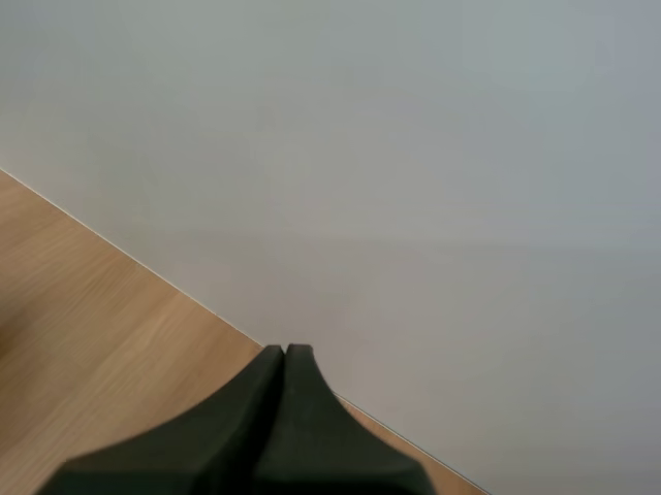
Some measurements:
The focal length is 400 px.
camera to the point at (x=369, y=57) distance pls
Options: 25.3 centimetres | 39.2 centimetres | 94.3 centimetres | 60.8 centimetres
25.3 centimetres

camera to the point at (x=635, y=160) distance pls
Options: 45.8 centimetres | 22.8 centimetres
22.8 centimetres

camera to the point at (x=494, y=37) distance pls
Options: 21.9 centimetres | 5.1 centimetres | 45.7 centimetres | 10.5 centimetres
21.9 centimetres

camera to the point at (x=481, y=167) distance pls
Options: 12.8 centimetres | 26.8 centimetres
26.8 centimetres

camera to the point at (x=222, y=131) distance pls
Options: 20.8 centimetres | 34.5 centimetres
34.5 centimetres

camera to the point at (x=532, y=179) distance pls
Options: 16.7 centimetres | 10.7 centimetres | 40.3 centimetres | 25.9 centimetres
25.9 centimetres

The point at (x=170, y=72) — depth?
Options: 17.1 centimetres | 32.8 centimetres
32.8 centimetres

